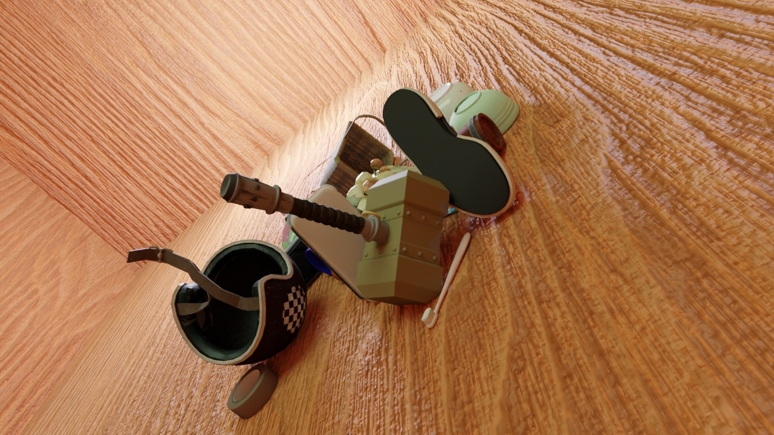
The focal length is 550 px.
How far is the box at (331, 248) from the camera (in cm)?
92.2
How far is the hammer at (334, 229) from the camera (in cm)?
77.7
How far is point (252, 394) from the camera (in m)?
0.96
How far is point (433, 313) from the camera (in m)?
0.80
